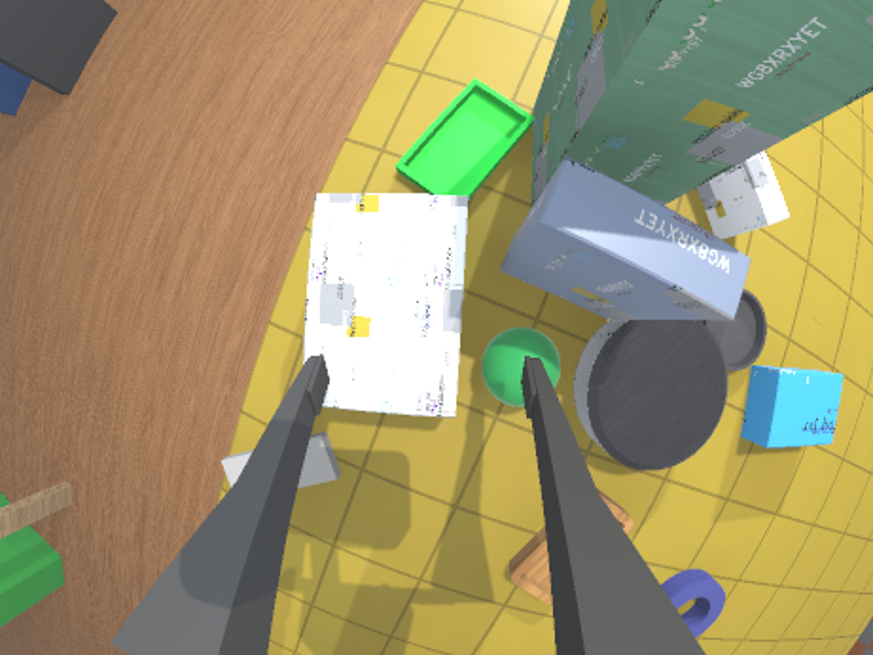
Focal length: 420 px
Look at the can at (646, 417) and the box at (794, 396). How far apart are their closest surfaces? 4 cm
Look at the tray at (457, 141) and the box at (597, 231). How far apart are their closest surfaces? 3 cm
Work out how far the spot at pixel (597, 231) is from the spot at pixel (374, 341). 11 cm
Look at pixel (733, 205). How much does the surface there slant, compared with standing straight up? 0°
